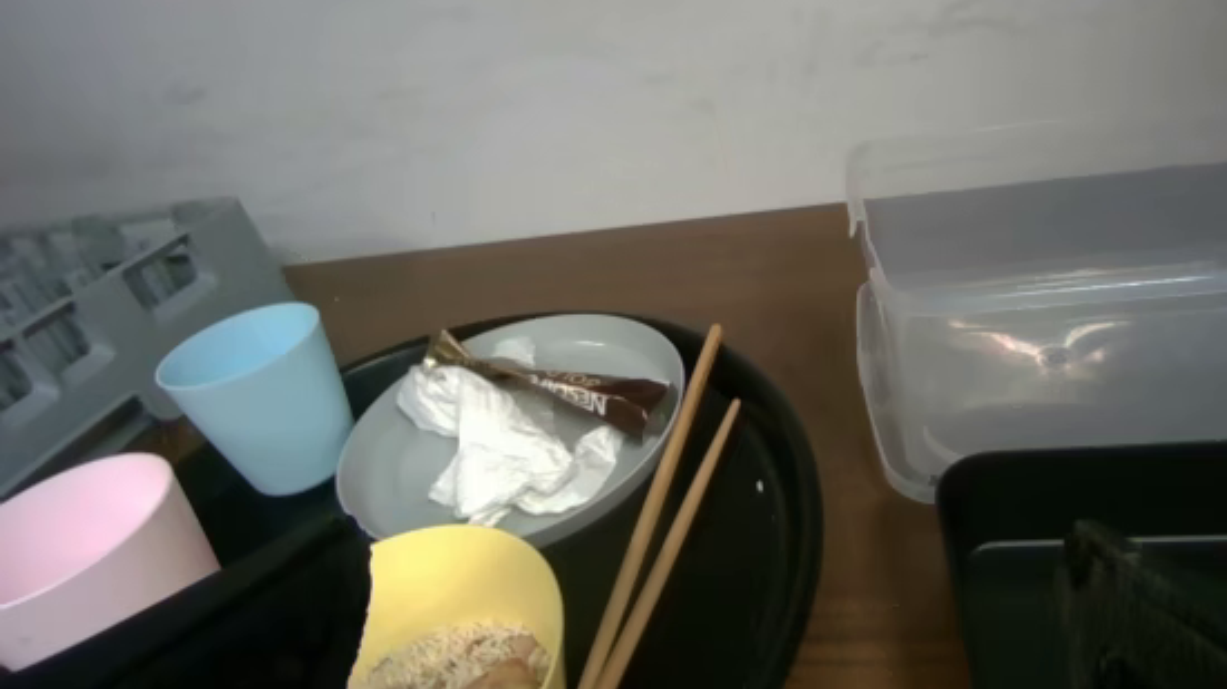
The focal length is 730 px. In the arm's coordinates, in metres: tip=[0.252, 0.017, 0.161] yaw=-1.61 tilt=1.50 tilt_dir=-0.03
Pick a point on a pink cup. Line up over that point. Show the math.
Pink cup: at (117, 574)
Going straight down, the gripper lands: below the picture
Offset right in the picture ≈ -0.223 m
Offset up in the picture ≈ 0.103 m
Picture right, in the arm's axes = (cos(yaw), sin(yaw)) = (cos(-1.61), sin(-1.61)) = (-0.039, -0.999)
Picture up, in the arm's axes = (-sin(yaw), cos(yaw)) = (0.999, -0.039)
Move = offset right × picture right + offset up × picture up = -0.223 × (-0.039, -0.999) + 0.103 × (0.999, -0.039) = (0.112, 0.219) m
Goal = tip + move = (0.252, 0.017) + (0.112, 0.219) = (0.364, 0.236) m
Length of the move = √(0.112² + 0.219²) = 0.246 m
Lined up already (within 0.02 m)? 0.246 ≥ 0.02, so no
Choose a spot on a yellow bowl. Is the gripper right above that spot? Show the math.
Yellow bowl: at (458, 574)
Going straight down, the gripper lands: below the picture
Offset right in the picture ≈ -0.122 m
Offset up in the picture ≈ 0.126 m
Picture right, in the arm's axes = (cos(yaw), sin(yaw)) = (cos(-1.61), sin(-1.61)) = (-0.039, -0.999)
Picture up, in the arm's axes = (-sin(yaw), cos(yaw)) = (0.999, -0.039)
Move = offset right × picture right + offset up × picture up = -0.122 × (-0.039, -0.999) + 0.126 × (0.999, -0.039) = (0.131, 0.117) m
Goal = tip + move = (0.252, 0.017) + (0.131, 0.117) = (0.383, 0.134) m
Length of the move = √(0.131² + 0.117²) = 0.176 m
Lined up (within 0.02 m)? 0.176 ≥ 0.02, so no
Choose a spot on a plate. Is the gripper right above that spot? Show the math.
Plate: at (398, 455)
Going straight down, the gripper lands: below the picture
Offset right in the picture ≈ -0.204 m
Offset up in the picture ≈ 0.241 m
Picture right, in the arm's axes = (cos(yaw), sin(yaw)) = (cos(-1.61), sin(-1.61)) = (-0.039, -0.999)
Picture up, in the arm's axes = (-sin(yaw), cos(yaw)) = (0.999, -0.039)
Move = offset right × picture right + offset up × picture up = -0.204 × (-0.039, -0.999) + 0.241 × (0.999, -0.039) = (0.249, 0.194) m
Goal = tip + move = (0.252, 0.017) + (0.249, 0.194) = (0.501, 0.211) m
Length of the move = √(0.249² + 0.194²) = 0.316 m
Lined up (within 0.02 m)? 0.316 ≥ 0.02, so no
